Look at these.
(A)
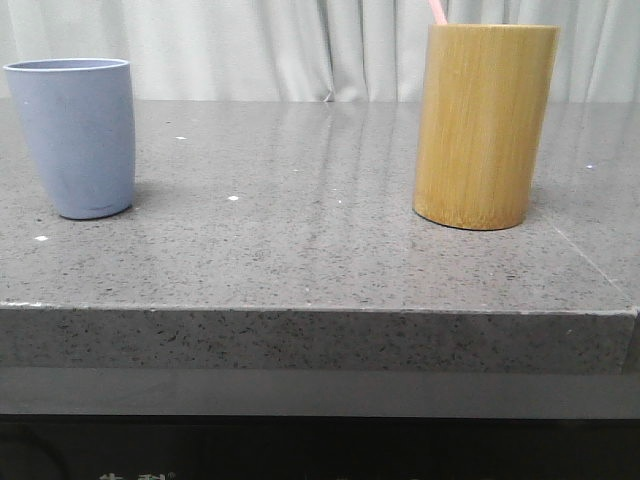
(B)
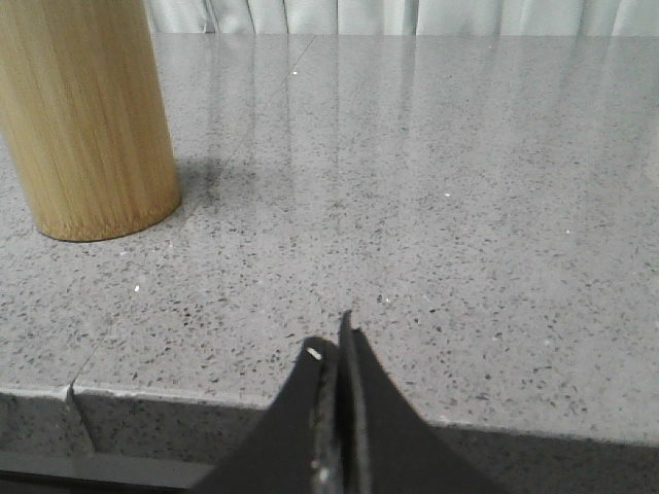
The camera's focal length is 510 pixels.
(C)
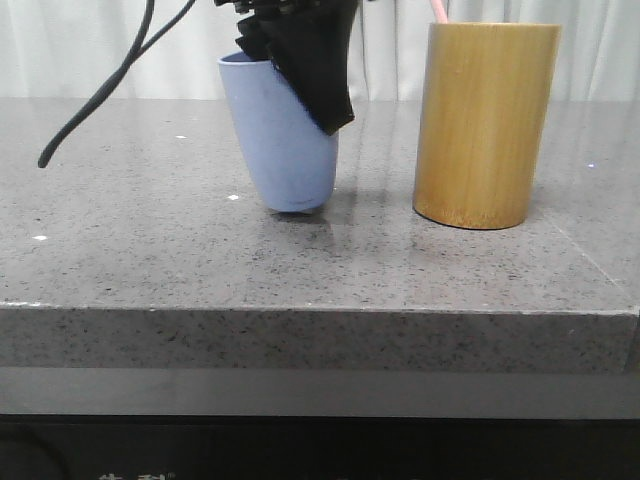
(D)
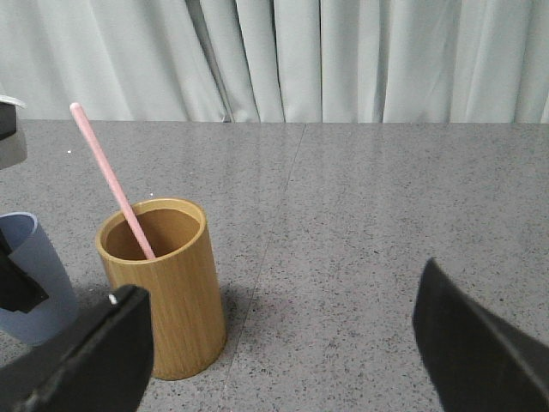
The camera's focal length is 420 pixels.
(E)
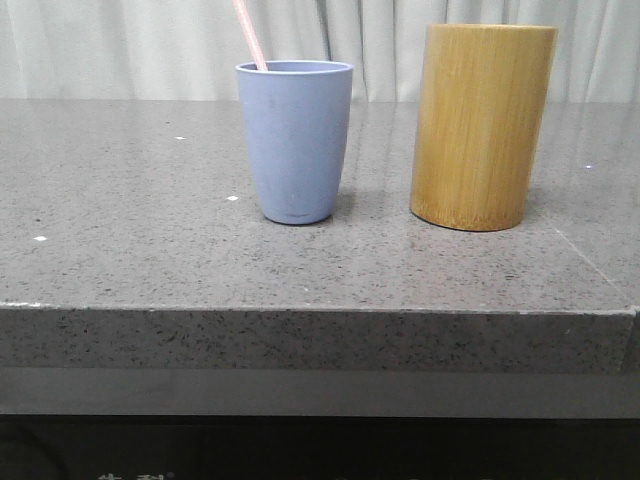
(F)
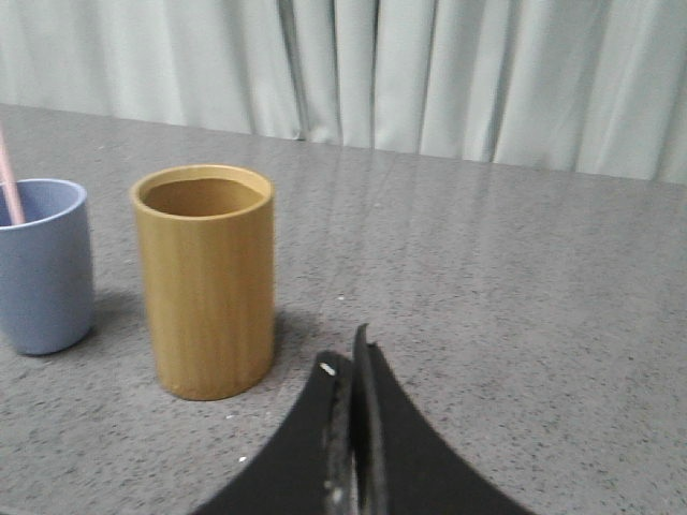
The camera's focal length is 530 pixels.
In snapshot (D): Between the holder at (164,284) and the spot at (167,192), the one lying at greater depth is the spot at (167,192).
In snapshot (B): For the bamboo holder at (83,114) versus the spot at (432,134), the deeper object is the spot at (432,134).
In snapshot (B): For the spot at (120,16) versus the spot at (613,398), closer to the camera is the spot at (613,398).
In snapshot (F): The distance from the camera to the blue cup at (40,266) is 33.3 centimetres.
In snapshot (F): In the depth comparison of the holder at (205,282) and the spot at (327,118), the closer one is the holder at (205,282).
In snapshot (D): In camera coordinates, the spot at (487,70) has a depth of 68.0 centimetres.
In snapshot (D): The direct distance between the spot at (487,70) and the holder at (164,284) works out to 62.5 centimetres.
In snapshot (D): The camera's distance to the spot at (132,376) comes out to 10.3 centimetres.
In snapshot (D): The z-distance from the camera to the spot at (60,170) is 69.7 centimetres.
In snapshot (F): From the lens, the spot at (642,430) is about 33.1 centimetres away.
